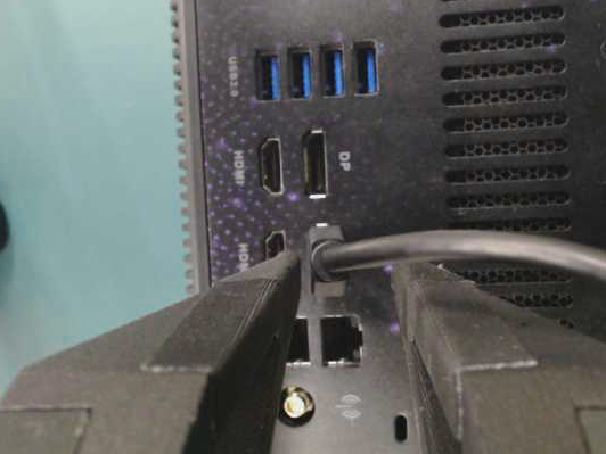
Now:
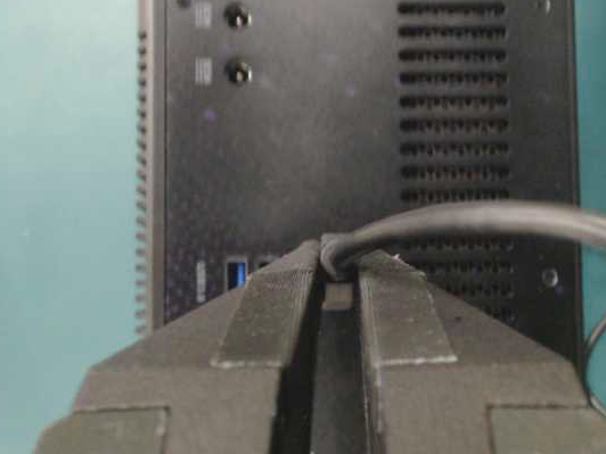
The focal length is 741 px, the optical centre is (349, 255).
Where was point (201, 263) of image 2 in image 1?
[233, 57]
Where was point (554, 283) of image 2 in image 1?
out of view
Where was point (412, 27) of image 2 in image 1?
out of view
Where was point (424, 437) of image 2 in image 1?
moved
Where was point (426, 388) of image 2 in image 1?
moved
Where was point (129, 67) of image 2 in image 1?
out of view
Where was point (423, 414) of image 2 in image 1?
moved
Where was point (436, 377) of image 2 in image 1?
moved
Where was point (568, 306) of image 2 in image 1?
out of view
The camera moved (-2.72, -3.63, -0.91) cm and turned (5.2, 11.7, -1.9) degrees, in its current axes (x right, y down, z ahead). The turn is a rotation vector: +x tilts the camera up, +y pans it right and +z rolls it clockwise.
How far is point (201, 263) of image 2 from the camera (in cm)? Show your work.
Same point in image 1: (233, 57)
Lens distortion: small
Without the rotation = (233, 57) rotated by (-5.2, -11.7, 1.9) degrees = (81, 113)
Shift in y = 113 − 263 = -150 px
Pixels from centre = 113 − 255 = -142 px
Depth = (focal length × move down − pixels from centre × move ahead) ÷ shift = (741 × (-3.63) − (-142) × (-0.91)) ÷ (-150) = (-2689.83 − 129.22) ÷ (-150) = -2819.05 ÷ (-150) = 18.8 cm
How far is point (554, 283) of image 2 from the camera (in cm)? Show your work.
Same point in image 1: out of view, so can't triangulate
Depth ≈ 19.3 cm
